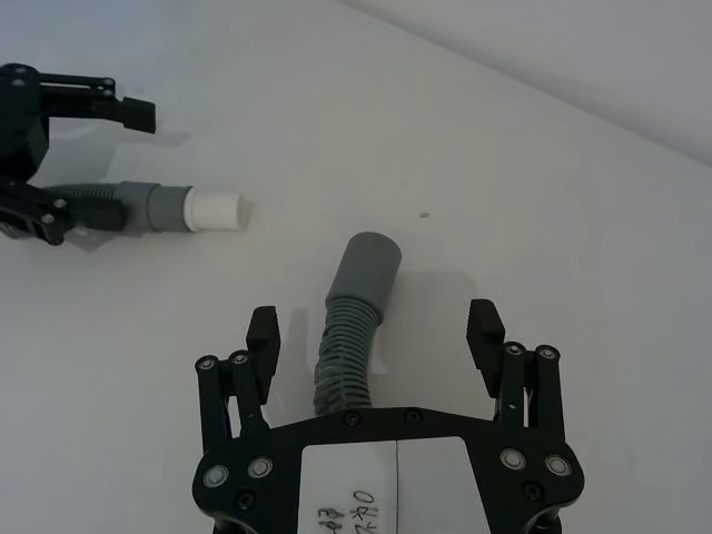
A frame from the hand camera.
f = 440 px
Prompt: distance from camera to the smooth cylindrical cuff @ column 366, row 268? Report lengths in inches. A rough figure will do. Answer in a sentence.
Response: The smooth cylindrical cuff @ column 366, row 268 is at a depth of 7 in.

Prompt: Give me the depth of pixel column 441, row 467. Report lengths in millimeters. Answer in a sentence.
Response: The estimated depth of pixel column 441, row 467 from the camera is 102 mm.

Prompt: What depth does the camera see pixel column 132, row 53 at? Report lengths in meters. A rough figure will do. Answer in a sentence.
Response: From the viewpoint of this photo, pixel column 132, row 53 is 0.35 m away.

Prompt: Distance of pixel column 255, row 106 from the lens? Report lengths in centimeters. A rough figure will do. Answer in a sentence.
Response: The range from the camera to pixel column 255, row 106 is 30 cm.

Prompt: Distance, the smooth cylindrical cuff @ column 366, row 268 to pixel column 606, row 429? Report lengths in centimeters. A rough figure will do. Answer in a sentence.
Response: Between the smooth cylindrical cuff @ column 366, row 268 and pixel column 606, row 429, the distance is 11 cm.

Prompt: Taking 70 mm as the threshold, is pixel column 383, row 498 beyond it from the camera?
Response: Yes

